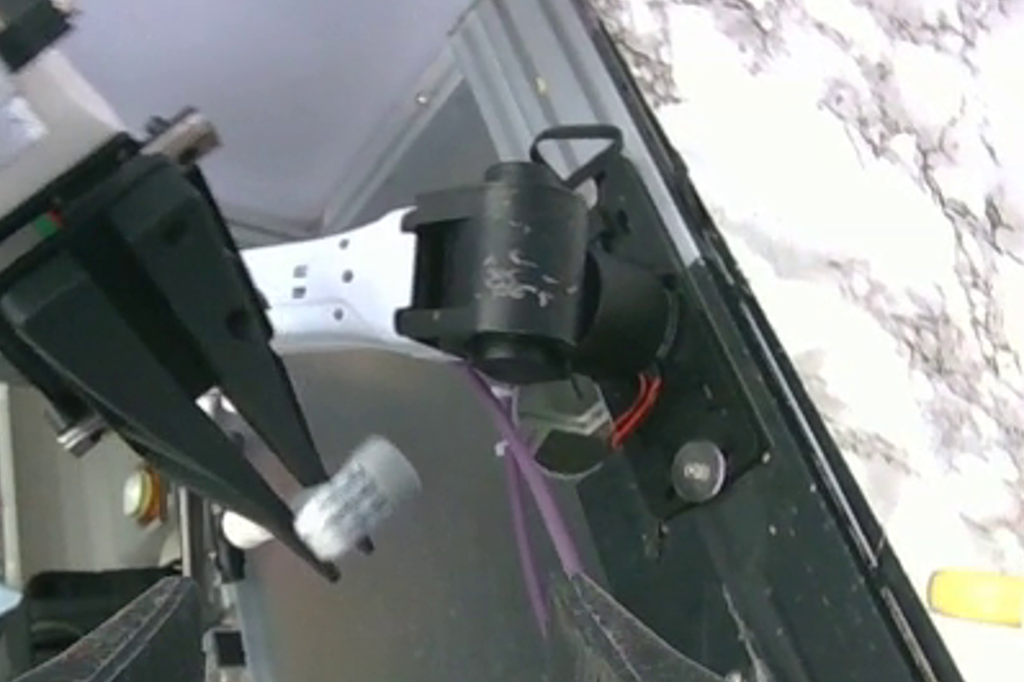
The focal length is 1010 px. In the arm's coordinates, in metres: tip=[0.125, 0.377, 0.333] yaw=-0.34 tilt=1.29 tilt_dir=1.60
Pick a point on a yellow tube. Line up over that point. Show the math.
Yellow tube: at (976, 595)
Where the gripper would land: (1020, 637)
Error right in the image ≈ -0.010 m
Error up in the image ≈ 0.012 m
Image right, in the arm's axes = (cos(yaw), sin(yaw)) = (cos(-0.34), sin(-0.34)) = (0.943, -0.333)
Image up, in the arm's axes = (-sin(yaw), cos(yaw)) = (0.333, 0.943)
Move = error right * image right + error up * image up = -0.010 * (0.943, -0.333) + 0.012 * (0.333, 0.943) = (-0.005, 0.015) m
Goal = tip + move = (0.125, 0.377) + (-0.005, 0.015) = (0.120, 0.392) m
Distance to move = sqrt((-0.005)^2 + 0.015^2) = 0.016 m
Lined up already (within 0.02 m)? 0.016 < 0.02, so yes
